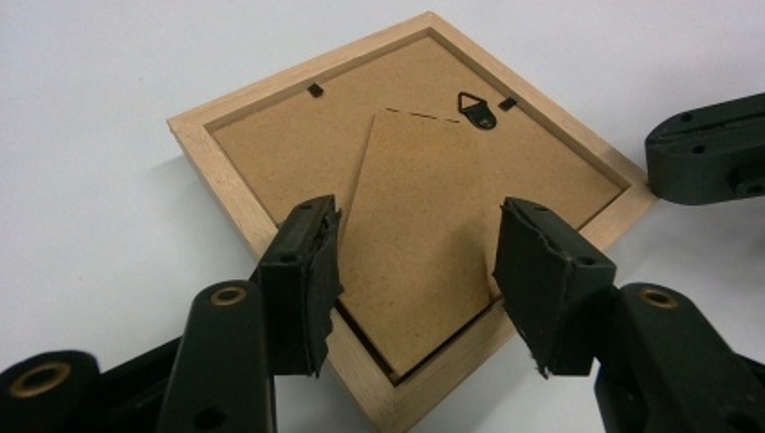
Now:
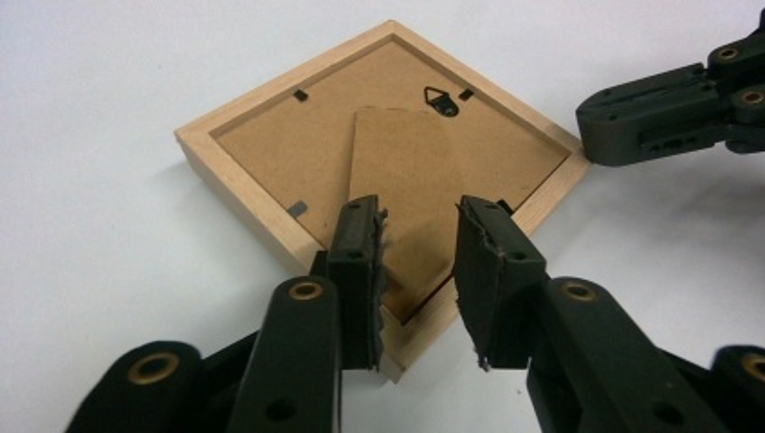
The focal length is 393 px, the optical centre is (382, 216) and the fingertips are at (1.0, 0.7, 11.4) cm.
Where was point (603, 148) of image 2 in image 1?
[677, 184]
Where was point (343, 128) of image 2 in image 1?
[358, 133]
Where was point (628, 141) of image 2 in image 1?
[716, 177]
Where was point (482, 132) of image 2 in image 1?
[522, 151]
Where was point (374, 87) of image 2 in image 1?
[400, 87]
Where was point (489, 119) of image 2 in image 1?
[532, 137]
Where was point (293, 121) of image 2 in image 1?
[301, 119]
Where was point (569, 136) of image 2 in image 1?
[630, 165]
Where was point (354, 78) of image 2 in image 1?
[379, 75]
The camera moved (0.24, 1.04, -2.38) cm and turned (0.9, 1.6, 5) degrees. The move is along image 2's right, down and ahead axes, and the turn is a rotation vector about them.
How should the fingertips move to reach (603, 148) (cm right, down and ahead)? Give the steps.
Same point in image 1: (677, 184)
Lens distortion: small
Without the rotation = (677, 184) rotated by (-0.9, -1.6, -5) degrees = (656, 166)
Shift in x = 656 - 603 = 53 px
Pixels from centre = 656 - 382 = 274 px
Depth = (focal length * move right - pixels from centre * move ahead) / shift = (393 * 0.24 - 274 * (-2.38)) / 53 = (94.32 - (-652.12)) / 53 = 746.44 / 53 = 14.1 cm
Right of the camera = (x - centre x) * depth / focal length = (603 - 382) * 14.1 / 393 = 7.9 cm
Down from the camera = (y - centre y) * depth / focal length = (148 - 216) * 14.1 / 393 = -2.4 cm
Offset = (right, down, depth) - fingertips = (7.9, -2.4, 14.1) - (1.0, 0.7, 11.4) = (6.9, -3.1, 2.7) cm
Between the fingers? no
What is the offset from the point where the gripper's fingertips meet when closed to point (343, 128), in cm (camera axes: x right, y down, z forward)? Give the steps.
Same point in image 1: (358, 133)
Lens distortion: small
Without the rotation = (358, 133) rotated by (-0.9, -1.6, -5) degrees = (340, 142)
Shift in y = 142 - 128 = 14 px
Pixels from centre = 142 - 216 = -74 px
Depth = (focal length * move down - pixels from centre * move ahead) / shift = (393 * 1.04 - (-74) * (-2.38)) / 14 = (408.72 - 176.12) / 14 = 232.6 / 14 = 16.6 cm
Right of the camera = (x - centre x) * depth / focal length = (343 - 382) * 16.6 / 393 = -1.6 cm
Down from the camera = (y - centre y) * depth / focal length = (128 - 216) * 16.6 / 393 = -3.7 cm
Offset = (right, down, depth) - fingertips = (-1.6, -3.7, 16.6) - (1.0, 0.7, 11.4) = (-2.6, -4.4, 5.2) cm
Between the fingers? no
